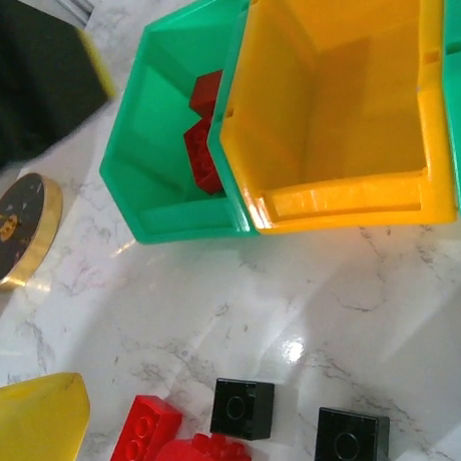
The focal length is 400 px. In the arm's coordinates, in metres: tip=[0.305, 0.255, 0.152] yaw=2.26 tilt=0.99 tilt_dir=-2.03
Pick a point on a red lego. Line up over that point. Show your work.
Red lego: at (204, 458)
Going straight down, the gripper lands at: (425, 413)
Offset right in the picture ≈ -0.116 m
Offset up in the picture ≈ -0.023 m
Picture right, in the arm's axes = (cos(yaw), sin(yaw)) = (cos(2.26), sin(2.26)) = (-0.636, 0.772)
Picture up, in the arm's axes = (-sin(yaw), cos(yaw)) = (-0.772, -0.636)
Move = offset right × picture right + offset up × picture up = -0.116 × (-0.636, 0.772) + (-0.023) × (-0.772, -0.636) = (0.092, -0.075) m
New position = tip + move = (0.305, 0.255) + (0.092, -0.075) = (0.397, 0.180) m
Length of the move = √(0.092² + (-0.075)²) = 0.119 m
Lined up before moving (within 0.02 m)? 0.119 ≥ 0.02, so no
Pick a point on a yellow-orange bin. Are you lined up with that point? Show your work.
Yellow-orange bin: at (336, 137)
Going straight down, the gripper lands at: (425, 413)
Offset right in the picture ≈ -0.033 m
Offset up in the picture ≈ 0.180 m
Picture right, in the arm's axes = (cos(yaw), sin(yaw)) = (cos(2.26), sin(2.26)) = (-0.636, 0.772)
Picture up, in the arm's axes = (-sin(yaw), cos(yaw)) = (-0.772, -0.636)
Move = offset right × picture right + offset up × picture up = -0.033 × (-0.636, 0.772) + 0.180 × (-0.772, -0.636) = (-0.118, -0.140) m
New position = tip + move = (0.305, 0.255) + (-0.118, -0.140) = (0.187, 0.115) m
Length of the move = √((-0.118)² + (-0.140)²) = 0.183 m
Lined up (within 0.02 m)? 0.183 ≥ 0.02, so no
